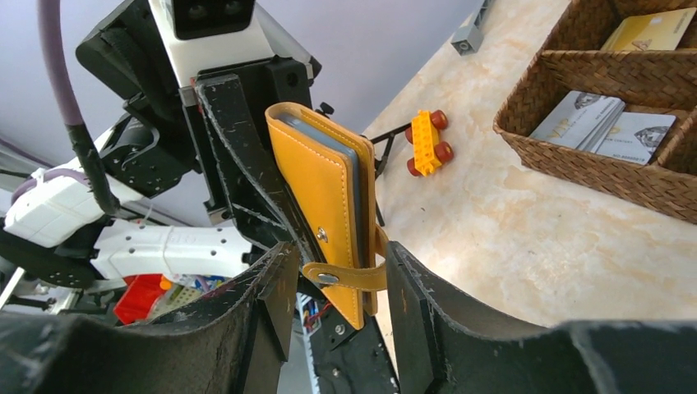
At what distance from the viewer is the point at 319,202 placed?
0.538 ft

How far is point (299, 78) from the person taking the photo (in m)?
0.202

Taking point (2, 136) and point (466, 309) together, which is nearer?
point (466, 309)

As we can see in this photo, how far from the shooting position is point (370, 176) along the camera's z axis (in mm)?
143

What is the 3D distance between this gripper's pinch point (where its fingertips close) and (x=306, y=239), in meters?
0.041

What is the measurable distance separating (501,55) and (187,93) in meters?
0.464

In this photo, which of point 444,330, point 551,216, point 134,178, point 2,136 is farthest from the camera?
point 2,136

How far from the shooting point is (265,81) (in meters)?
0.202

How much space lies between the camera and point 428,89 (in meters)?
0.598

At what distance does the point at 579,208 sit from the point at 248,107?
1.037ft

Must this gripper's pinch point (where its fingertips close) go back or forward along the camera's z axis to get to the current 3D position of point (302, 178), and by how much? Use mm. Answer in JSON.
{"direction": "forward", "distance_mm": 20}

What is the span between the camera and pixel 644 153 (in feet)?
1.015

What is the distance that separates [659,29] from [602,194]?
171mm

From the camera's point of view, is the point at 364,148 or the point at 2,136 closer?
the point at 364,148

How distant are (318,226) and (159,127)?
0.603ft

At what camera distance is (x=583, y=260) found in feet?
1.037

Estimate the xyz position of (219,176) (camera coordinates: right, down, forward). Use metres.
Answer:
(-0.081, -0.014, 0.222)

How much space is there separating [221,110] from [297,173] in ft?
0.180

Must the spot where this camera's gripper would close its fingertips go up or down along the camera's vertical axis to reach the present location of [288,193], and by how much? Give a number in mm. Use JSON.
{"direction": "up", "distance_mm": 24}

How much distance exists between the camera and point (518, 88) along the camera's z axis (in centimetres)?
36.0

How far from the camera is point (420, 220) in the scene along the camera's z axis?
18.99 inches

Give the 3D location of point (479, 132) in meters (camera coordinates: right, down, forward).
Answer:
(0.175, -0.089, 0.473)

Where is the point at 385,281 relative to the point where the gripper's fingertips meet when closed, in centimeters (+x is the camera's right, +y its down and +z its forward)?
(2.1, 1.6, 1.0)

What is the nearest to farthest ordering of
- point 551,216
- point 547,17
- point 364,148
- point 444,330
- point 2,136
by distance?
1. point 444,330
2. point 364,148
3. point 551,216
4. point 547,17
5. point 2,136

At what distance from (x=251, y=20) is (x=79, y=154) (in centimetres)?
11.2

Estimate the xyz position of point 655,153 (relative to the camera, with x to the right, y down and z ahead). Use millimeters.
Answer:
(269, -40, 307)

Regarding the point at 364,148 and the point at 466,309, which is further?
the point at 364,148
